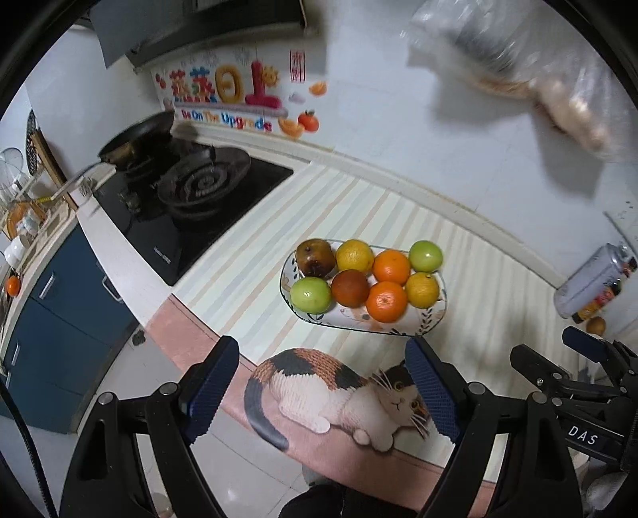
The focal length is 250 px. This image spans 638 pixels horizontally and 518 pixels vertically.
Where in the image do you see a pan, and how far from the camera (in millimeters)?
(136, 140), 488 millimeters

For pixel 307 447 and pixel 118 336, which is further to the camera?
pixel 118 336

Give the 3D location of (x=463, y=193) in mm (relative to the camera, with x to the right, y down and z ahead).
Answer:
(308, -168, 447)

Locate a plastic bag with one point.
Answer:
[558,80]

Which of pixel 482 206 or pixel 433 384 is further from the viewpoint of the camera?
pixel 482 206

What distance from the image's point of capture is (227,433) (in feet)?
2.878

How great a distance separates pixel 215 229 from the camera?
47.5 cm

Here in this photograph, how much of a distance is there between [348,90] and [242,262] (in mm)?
414

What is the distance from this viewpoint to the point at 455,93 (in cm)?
29.7

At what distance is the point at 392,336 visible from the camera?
365 millimetres

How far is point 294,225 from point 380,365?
0.308m

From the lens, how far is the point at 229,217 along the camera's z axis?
49.3 cm

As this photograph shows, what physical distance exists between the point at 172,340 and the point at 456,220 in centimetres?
62.9

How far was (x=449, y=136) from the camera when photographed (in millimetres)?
371

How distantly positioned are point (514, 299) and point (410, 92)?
466mm

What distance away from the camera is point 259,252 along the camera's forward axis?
448mm

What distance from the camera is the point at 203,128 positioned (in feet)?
2.338

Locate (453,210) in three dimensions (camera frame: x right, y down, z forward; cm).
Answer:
(29.9, -13.5, 48.1)

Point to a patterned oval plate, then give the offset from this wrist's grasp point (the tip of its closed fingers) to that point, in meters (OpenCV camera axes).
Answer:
[433,319], offset (0.180, 0.043, 0.227)

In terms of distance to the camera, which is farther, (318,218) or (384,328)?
(318,218)

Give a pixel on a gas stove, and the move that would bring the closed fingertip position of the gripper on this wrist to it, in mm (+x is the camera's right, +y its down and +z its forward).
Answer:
(188, 199), offset (-308, -200, 360)
